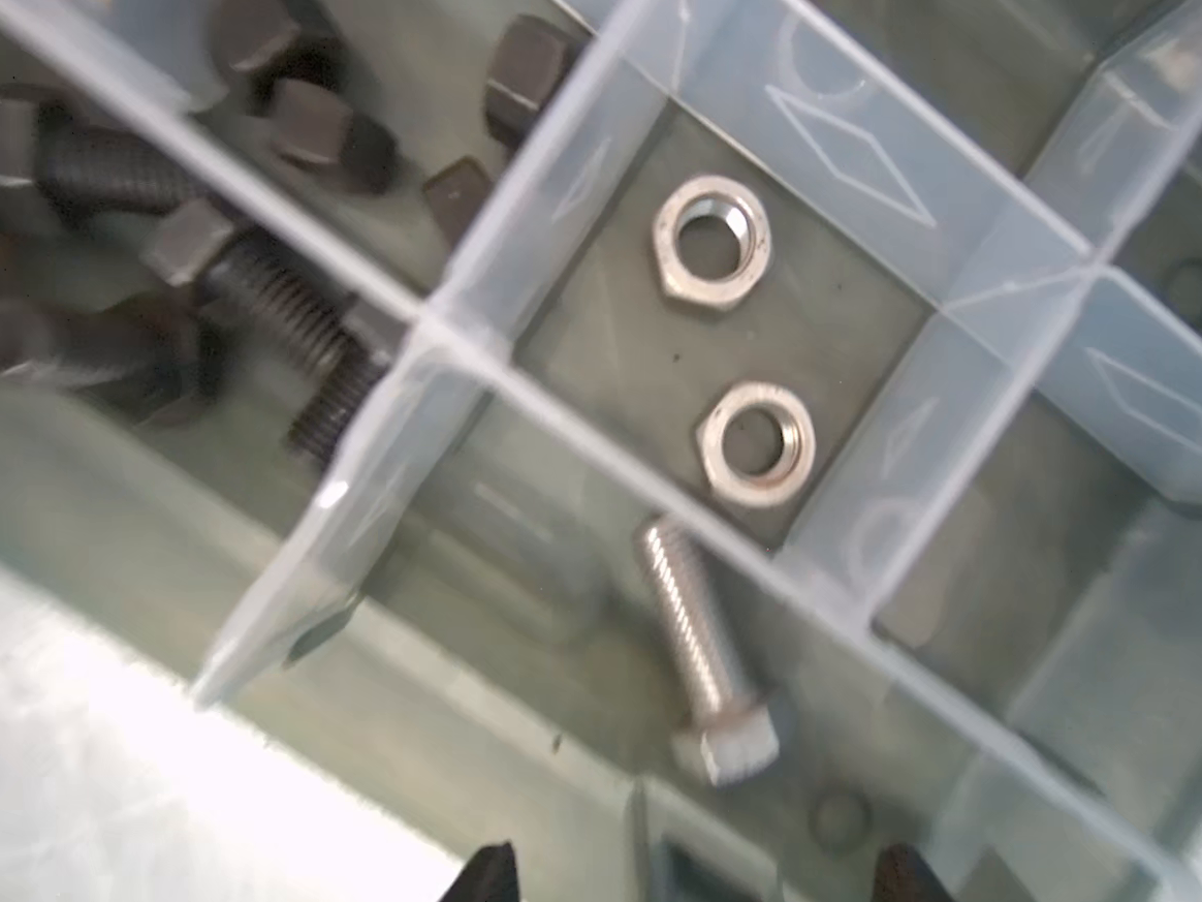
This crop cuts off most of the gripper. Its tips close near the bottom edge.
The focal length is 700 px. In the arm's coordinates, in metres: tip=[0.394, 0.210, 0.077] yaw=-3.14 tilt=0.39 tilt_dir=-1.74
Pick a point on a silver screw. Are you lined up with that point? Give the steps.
Silver screw: at (727, 747)
Going straight down, the gripper lands at: (667, 696)
Gap right in the image ≈ 0.011 m
Gap up in the image ≈ -0.001 m
Image right, in the arm's axes = (cos(yaw), sin(yaw)) = (cos(-3.14), sin(-3.14)) = (-1.000, -0.002)
Image up, in the arm's axes = (-sin(yaw), cos(yaw)) = (0.002, -1.000)
Move = gap right · image right + gap up · image up = 0.011 · (-1.000, -0.002) + (-0.001) · (0.002, -1.000) = (-0.011, 0.001) m
Goal = tip + move = (0.394, 0.210) + (-0.011, 0.001) = (0.383, 0.211) m
Distance to move = √((-0.011)² + 0.001²) = 0.011 m
Lined up (within 0.02 m)? 0.011 < 0.02, so yes
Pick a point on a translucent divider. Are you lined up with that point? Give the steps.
Translucent divider: at (1140, 381)
Going straight down, the gripper lands at: (667, 696)
Gap right in the image ≈ 0.084 m
Gap up in the image ≈ 0.065 m
Image right, in the arm's axes = (cos(yaw), sin(yaw)) = (cos(-3.14), sin(-3.14)) = (-1.000, -0.002)
Image up, in the arm's axes = (-sin(yaw), cos(yaw)) = (0.002, -1.000)
Move = gap right · image right + gap up · image up = 0.084 · (-1.000, -0.002) + 0.065 · (0.002, -1.000) = (-0.084, -0.065) m
Goal = tip + move = (0.394, 0.210) + (-0.084, -0.065) = (0.310, 0.145) m
Distance to move = √((-0.084)² + (-0.065)²) = 0.106 m
Lined up (within 0.02 m)? 0.106 ≥ 0.02, so no
